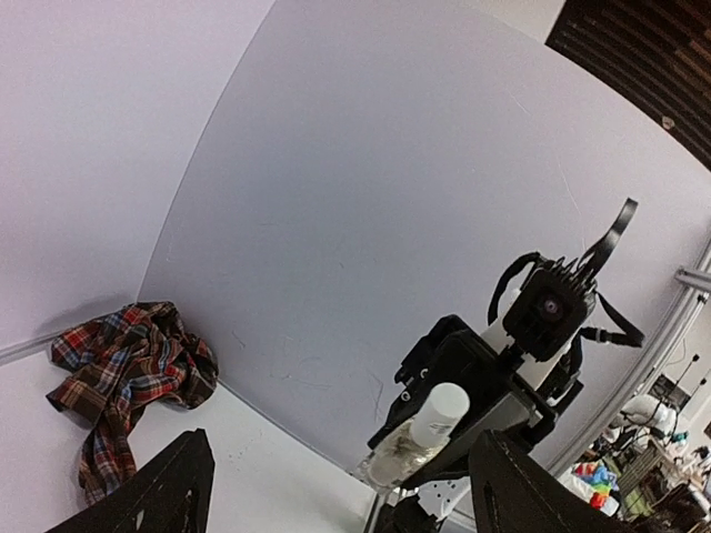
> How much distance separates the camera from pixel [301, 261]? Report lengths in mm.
748 mm
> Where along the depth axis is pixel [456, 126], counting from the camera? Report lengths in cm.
62.9 cm
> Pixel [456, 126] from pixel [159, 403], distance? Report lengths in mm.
768 mm
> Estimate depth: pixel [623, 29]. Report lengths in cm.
139.5 cm
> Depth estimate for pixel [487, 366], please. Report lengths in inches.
7.9 in
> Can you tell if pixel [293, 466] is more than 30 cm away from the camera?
yes
